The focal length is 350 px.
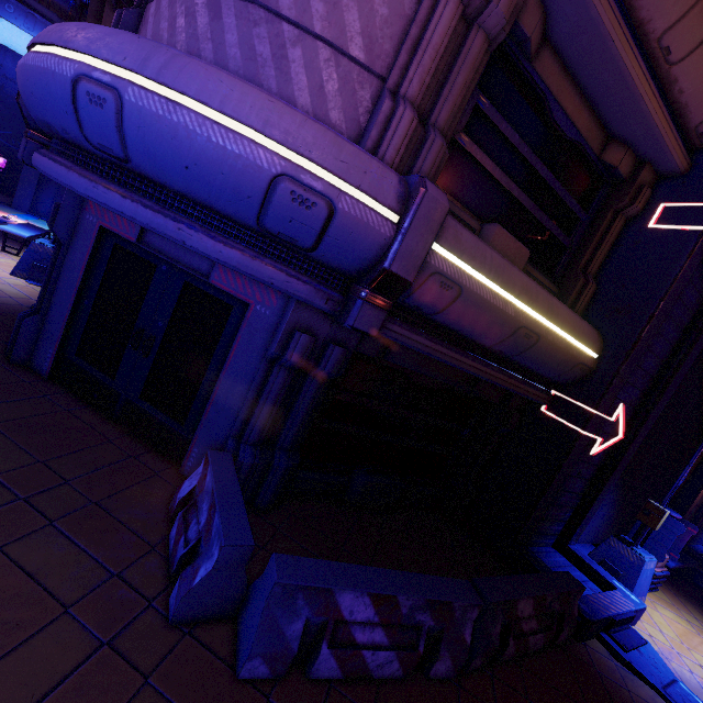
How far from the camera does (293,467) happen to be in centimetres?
518

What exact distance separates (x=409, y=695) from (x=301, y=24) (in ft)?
23.4

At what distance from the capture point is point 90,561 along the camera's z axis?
3328 mm

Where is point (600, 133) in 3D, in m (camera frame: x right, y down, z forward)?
(4.22, -3.70, 5.97)

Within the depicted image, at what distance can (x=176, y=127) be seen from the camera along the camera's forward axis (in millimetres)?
3135

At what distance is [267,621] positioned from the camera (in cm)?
301

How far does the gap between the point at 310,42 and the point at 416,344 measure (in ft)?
12.2

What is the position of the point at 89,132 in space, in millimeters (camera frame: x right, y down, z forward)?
(-2610, -2183, 3502)

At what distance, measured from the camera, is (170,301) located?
5.06 m

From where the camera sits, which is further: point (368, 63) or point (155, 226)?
point (368, 63)

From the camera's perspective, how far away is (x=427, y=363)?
6.09m

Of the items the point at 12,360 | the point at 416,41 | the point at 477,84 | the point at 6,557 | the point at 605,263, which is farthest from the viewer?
the point at 605,263

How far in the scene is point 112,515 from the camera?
3889mm

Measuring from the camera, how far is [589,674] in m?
4.92

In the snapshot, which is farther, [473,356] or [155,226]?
[473,356]

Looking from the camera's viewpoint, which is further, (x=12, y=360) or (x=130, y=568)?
(x=12, y=360)

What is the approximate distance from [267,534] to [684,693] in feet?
22.5

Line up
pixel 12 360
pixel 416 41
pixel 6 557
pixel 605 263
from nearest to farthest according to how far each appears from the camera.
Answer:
pixel 6 557
pixel 416 41
pixel 12 360
pixel 605 263

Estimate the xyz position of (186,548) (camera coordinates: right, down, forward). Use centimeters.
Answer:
(-163, 195, 347)

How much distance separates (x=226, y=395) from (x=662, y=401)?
8.54 metres

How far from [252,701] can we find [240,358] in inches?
133

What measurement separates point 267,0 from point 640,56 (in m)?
4.98

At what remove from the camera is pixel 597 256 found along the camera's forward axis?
261 inches
